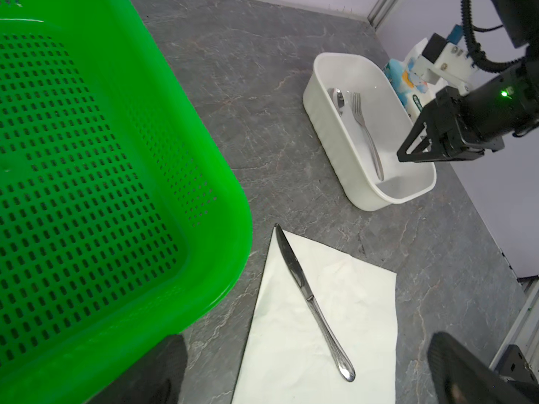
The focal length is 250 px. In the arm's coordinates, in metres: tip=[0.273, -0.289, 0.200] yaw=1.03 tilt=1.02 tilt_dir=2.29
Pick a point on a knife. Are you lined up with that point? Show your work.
Knife: at (311, 300)
Where the gripper would land if it went straight down: (214, 349)
Gap right in the image ~ 0.105 m
Gap up in the image ~ 0.047 m
Image right, in the arm's axes = (cos(yaw), sin(yaw)) = (cos(1.03), sin(1.03)) = (0.515, 0.857)
Image up, in the arm's axes = (-sin(yaw), cos(yaw)) = (-0.857, 0.515)
Move = gap right * image right + gap up * image up = 0.105 * (0.515, 0.857) + 0.047 * (-0.857, 0.515) = (0.014, 0.114) m
Target = tip + move = (0.273, -0.289) + (0.014, 0.114) = (0.287, -0.175) m
Length of the move = sqrt(0.014**2 + 0.114**2) = 0.115 m
Lined up (within 0.02 m)? 0.115 >= 0.02, so no
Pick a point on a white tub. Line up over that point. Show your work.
White tub: at (349, 189)
Where the gripper would land if it went straight down: (214, 349)
Gap right in the image ~ 0.160 m
Gap up in the image ~ 0.192 m
Image right, in the arm's axes = (cos(yaw), sin(yaw)) = (cos(1.03), sin(1.03)) = (0.515, 0.857)
Image up, in the arm's axes = (-sin(yaw), cos(yaw)) = (-0.857, 0.515)
Move = gap right * image right + gap up * image up = 0.160 * (0.515, 0.857) + 0.192 * (-0.857, 0.515) = (-0.082, 0.236) m
Target = tip + move = (0.273, -0.289) + (-0.082, 0.236) = (0.191, -0.053) m
Length of the move = sqrt((-0.082)**2 + 0.236**2) = 0.250 m
Already lined up (within 0.02 m)? 0.250 >= 0.02, so no
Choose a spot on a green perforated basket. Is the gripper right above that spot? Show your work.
Green perforated basket: at (58, 182)
Where the gripper would land if it went straight down: (214, 349)
Gap right in the image ~ -0.158 m
Gap up in the image ~ 0.128 m
Image right, in the arm's axes = (cos(yaw), sin(yaw)) = (cos(1.03), sin(1.03)) = (0.515, 0.857)
Image up, in the arm's axes = (-sin(yaw), cos(yaw)) = (-0.857, 0.515)
Move = gap right * image right + gap up * image up = -0.158 * (0.515, 0.857) + 0.128 * (-0.857, 0.515) = (-0.191, -0.069) m
Target = tip + move = (0.273, -0.289) + (-0.191, -0.069) = (0.082, -0.358) m
Length of the move = sqrt((-0.191)**2 + (-0.069)**2) = 0.203 m
Lined up (within 0.02 m)? 0.203 >= 0.02, so no
